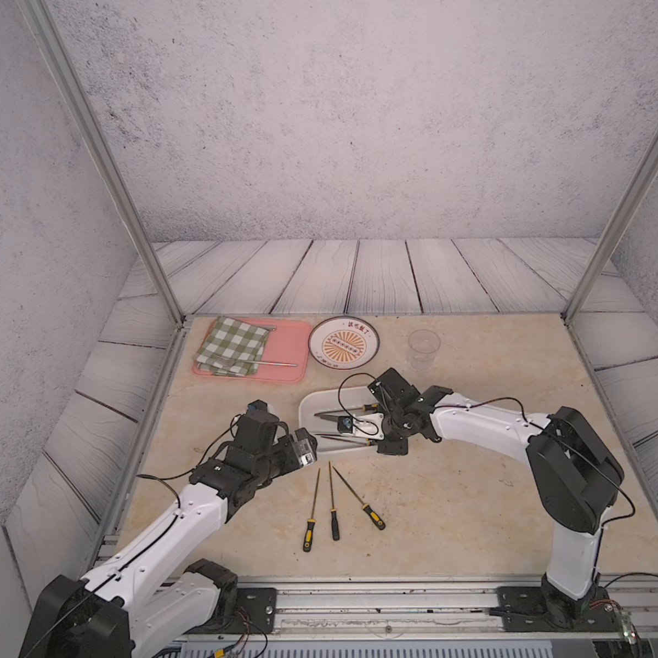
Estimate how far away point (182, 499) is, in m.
0.551
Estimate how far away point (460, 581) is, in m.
0.804
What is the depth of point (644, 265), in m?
0.967
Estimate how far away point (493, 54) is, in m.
0.775
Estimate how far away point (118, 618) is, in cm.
40.1
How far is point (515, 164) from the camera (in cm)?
93.3
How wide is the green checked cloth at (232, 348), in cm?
18.0
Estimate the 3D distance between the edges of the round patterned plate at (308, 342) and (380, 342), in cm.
20.1
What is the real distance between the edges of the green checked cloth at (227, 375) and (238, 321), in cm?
17.1
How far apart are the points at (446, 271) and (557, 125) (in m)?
0.421
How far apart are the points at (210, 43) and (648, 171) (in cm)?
94.2
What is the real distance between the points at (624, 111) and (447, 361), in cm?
66.5
